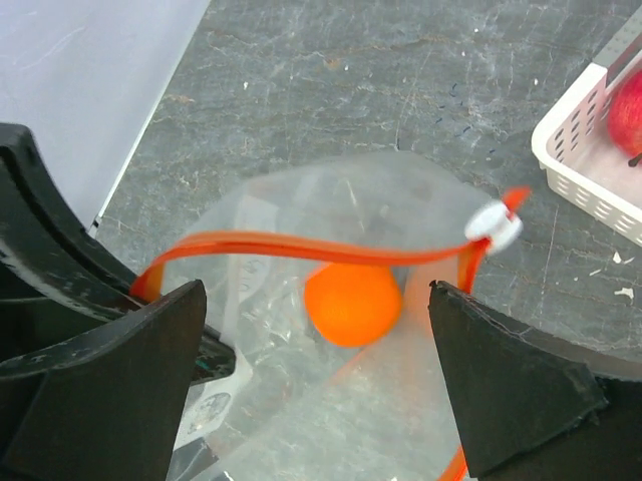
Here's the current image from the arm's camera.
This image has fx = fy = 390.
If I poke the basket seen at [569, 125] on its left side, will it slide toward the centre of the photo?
No.
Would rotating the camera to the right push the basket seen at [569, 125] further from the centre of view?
No.
